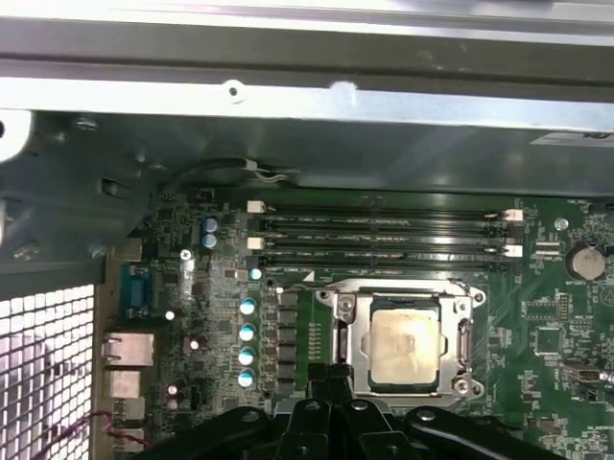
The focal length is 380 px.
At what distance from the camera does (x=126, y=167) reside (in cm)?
15.0

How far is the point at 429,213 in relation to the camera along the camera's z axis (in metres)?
0.229

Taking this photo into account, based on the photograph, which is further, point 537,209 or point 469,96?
point 537,209

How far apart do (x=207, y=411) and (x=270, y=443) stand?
0.442 ft

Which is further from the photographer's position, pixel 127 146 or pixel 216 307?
pixel 216 307

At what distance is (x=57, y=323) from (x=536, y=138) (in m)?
0.195

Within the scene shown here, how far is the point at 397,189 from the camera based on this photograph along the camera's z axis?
0.752ft

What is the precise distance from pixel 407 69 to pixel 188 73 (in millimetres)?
45

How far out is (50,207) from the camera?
0.112m

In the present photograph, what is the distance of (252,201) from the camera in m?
0.210

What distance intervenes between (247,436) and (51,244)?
8.9 cm

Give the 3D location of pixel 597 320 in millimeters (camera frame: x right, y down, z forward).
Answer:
(181, 54, 233)

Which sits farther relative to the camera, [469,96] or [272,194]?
[272,194]

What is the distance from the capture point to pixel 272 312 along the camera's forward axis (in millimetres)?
225

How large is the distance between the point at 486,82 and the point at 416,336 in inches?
6.65

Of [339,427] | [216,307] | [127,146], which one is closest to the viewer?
[339,427]

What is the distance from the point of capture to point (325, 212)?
22.7 centimetres

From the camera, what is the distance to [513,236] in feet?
0.706

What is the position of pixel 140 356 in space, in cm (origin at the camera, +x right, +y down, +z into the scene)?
(-8.4, 6.3, 19.4)

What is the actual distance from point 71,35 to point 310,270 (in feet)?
0.558

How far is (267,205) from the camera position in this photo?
0.709ft

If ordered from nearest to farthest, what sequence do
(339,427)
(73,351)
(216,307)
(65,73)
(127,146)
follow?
(65,73), (339,427), (127,146), (73,351), (216,307)

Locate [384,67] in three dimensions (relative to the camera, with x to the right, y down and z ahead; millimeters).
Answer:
(17, -35, 79)
